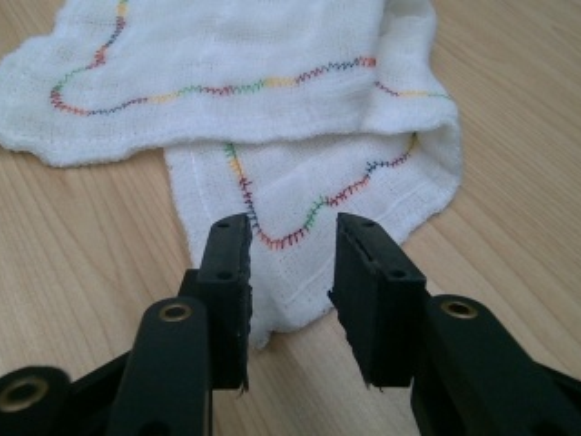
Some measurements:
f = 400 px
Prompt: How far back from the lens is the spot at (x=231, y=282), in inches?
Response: approx. 2.7 in

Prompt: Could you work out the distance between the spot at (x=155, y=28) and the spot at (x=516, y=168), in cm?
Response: approx. 18.3 cm

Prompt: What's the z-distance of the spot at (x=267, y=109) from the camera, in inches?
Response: approx. 6.5 in

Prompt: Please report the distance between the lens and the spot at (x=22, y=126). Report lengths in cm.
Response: approx. 14.9 cm

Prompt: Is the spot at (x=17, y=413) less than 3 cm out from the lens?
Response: nope

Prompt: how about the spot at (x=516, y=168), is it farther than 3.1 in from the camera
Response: yep

